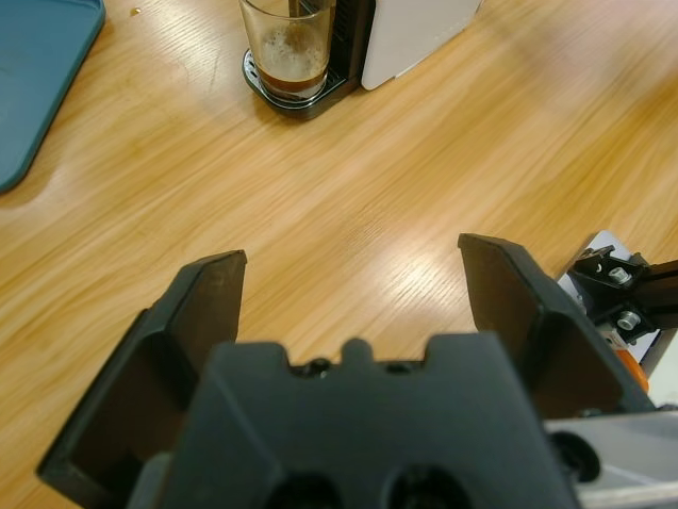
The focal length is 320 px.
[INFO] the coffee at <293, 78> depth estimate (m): 0.281
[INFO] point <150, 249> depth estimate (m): 0.280
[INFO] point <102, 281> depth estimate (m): 0.268
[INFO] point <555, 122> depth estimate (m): 0.370
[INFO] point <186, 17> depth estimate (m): 0.350
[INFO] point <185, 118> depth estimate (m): 0.318
